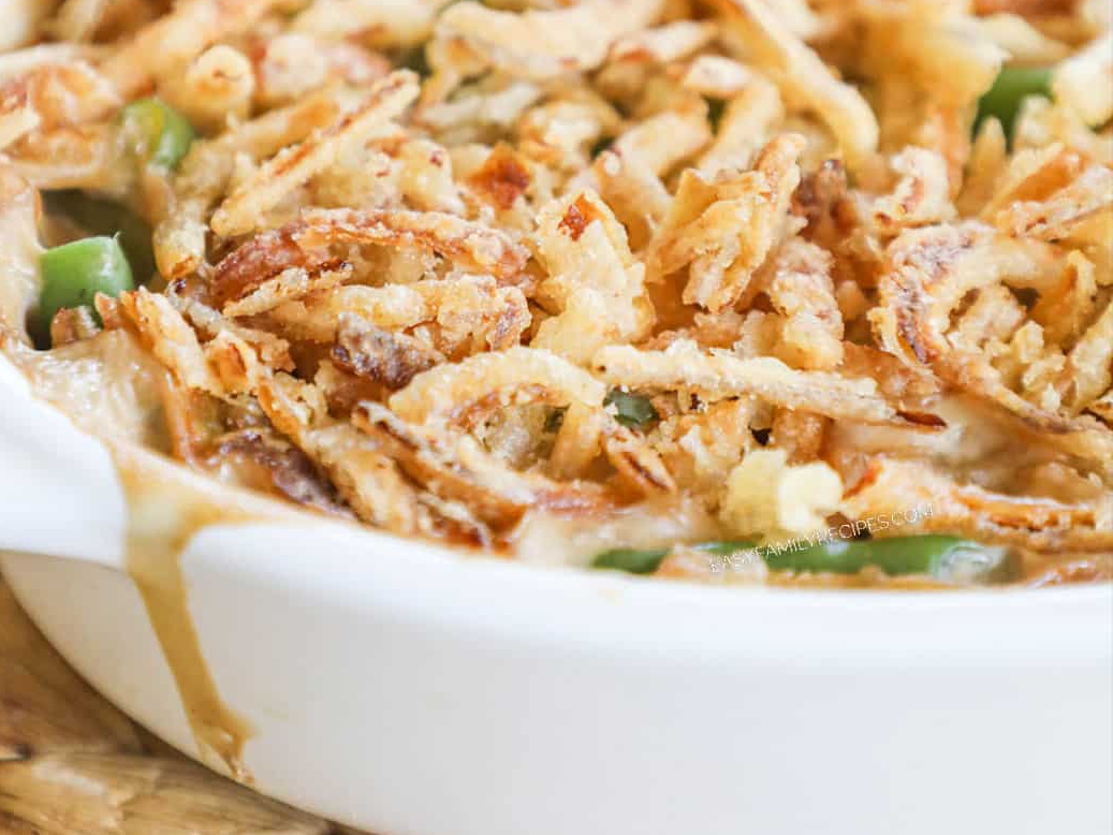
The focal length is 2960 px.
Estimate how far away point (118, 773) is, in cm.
38.5
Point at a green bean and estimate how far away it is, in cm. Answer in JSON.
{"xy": [882, 555], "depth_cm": 34.6}
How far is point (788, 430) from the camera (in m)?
0.363
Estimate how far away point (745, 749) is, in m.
0.338
